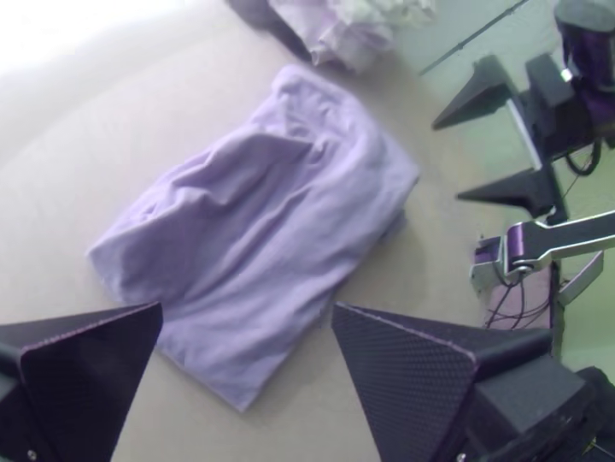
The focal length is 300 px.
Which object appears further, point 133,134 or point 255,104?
point 255,104

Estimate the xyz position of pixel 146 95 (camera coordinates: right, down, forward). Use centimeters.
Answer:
(-15.3, -13.8, 23.8)

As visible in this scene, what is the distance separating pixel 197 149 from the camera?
0.255 m

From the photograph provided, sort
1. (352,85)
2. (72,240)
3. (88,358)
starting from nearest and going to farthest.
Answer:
(88,358) < (72,240) < (352,85)

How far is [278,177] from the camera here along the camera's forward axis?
0.843 ft

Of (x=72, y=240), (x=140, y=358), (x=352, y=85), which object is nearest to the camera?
(x=140, y=358)

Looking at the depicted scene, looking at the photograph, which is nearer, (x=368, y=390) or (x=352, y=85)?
(x=368, y=390)

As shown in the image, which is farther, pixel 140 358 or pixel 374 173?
pixel 374 173

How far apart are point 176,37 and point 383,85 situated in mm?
340

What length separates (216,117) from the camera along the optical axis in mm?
273

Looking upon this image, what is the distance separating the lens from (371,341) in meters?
0.087

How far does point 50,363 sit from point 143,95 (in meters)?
0.279

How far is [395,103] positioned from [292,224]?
1.117 ft

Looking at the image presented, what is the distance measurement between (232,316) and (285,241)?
74 mm

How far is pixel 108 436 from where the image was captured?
5.5cm

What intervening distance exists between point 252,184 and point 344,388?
0.745 ft

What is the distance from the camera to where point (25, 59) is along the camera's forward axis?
0.544 feet

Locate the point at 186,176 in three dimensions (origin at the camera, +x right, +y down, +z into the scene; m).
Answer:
(-0.093, -0.043, 0.213)

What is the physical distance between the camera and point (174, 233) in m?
0.202

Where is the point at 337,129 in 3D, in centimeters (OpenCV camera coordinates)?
(3.4, -10.2, 28.9)

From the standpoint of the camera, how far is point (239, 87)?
0.298 meters

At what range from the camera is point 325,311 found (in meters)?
0.287

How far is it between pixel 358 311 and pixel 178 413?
0.196 metres
